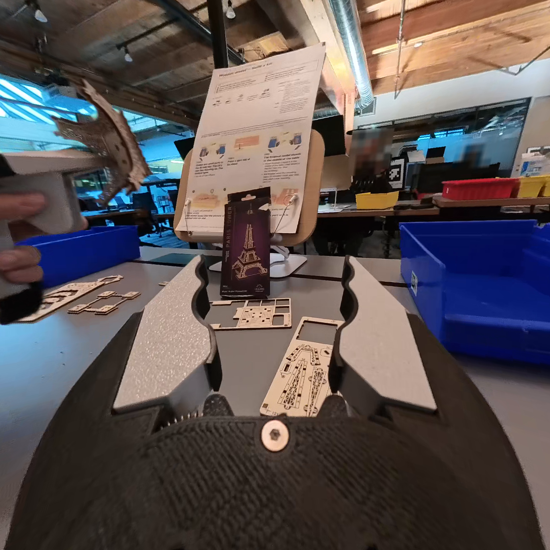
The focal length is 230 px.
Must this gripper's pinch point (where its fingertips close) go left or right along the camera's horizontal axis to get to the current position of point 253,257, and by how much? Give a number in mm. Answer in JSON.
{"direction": "left", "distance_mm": 38}

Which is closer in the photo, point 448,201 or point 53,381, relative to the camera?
point 53,381

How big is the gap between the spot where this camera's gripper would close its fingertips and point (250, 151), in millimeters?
423

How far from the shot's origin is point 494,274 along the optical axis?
432 millimetres

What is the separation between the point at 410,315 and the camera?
8.7 cm

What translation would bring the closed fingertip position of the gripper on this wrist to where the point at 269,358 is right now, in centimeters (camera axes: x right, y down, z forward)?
(-0.6, 11.0, 11.3)

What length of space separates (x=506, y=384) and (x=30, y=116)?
7.118 metres

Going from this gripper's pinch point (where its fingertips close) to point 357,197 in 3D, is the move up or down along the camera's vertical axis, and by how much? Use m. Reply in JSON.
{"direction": "up", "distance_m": 0.526}

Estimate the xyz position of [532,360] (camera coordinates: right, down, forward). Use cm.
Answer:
(24.7, 8.2, 22.2)

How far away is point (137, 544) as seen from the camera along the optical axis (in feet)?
0.120

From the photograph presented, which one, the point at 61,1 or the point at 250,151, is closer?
the point at 250,151

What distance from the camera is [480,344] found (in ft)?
0.751

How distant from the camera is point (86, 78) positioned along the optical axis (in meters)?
4.464

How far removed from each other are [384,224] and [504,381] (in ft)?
4.944

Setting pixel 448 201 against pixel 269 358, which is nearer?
pixel 269 358

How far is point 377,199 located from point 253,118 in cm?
128.7

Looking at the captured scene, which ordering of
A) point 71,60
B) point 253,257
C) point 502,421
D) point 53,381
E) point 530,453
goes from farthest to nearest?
point 71,60 > point 253,257 > point 53,381 > point 502,421 > point 530,453

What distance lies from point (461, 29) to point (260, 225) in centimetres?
600.4

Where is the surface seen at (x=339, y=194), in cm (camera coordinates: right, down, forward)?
(57.5, -71.6, 206.2)

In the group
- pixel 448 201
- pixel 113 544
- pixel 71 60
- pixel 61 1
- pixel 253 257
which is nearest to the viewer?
pixel 113 544

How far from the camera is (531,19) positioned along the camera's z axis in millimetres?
3859

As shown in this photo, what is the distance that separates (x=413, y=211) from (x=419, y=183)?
1124 millimetres

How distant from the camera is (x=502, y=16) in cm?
348.0

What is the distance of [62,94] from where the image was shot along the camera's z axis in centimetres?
384.9

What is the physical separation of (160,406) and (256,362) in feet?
0.701

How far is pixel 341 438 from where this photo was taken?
0.161 ft

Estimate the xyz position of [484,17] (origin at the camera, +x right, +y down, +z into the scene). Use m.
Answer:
(3.134, -3.855, 3.456)
